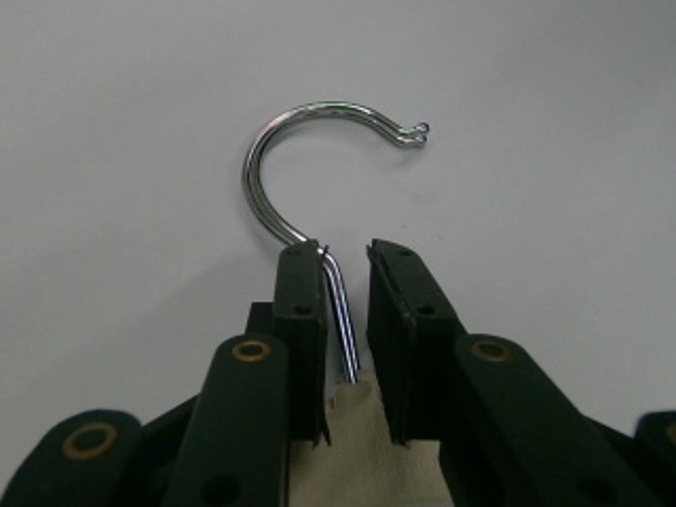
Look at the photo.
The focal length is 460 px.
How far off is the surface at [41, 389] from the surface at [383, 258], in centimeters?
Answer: Around 7.7 cm, point to point.
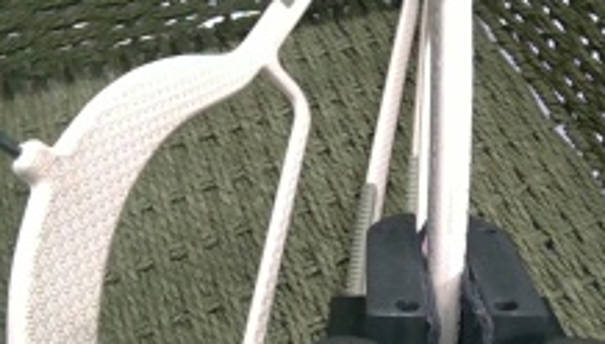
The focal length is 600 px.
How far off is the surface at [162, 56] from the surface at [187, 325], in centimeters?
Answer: Around 13.6 cm, point to point.
